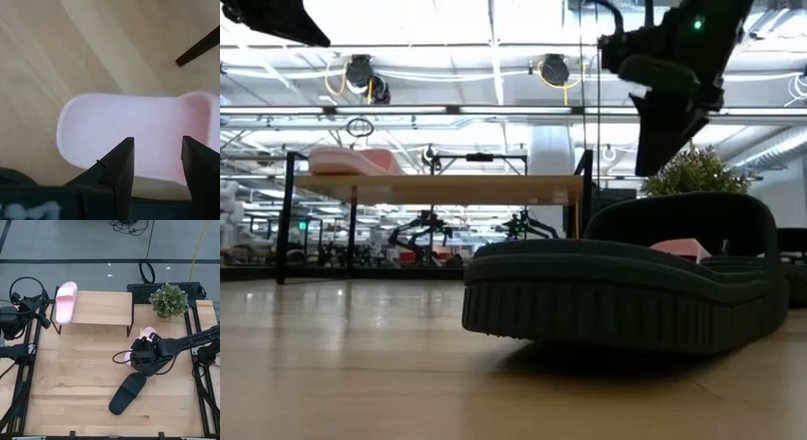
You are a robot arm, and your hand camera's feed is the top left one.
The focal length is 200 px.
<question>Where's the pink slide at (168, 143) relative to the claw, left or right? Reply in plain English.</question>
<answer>To line up with the pink slide at (168, 143), the gripper must shift right.</answer>
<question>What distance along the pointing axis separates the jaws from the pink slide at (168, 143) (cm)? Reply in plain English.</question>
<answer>Measured along the approach axis, the fingertips are short of the pink slide at (168, 143) by 11.0 centimeters.</answer>
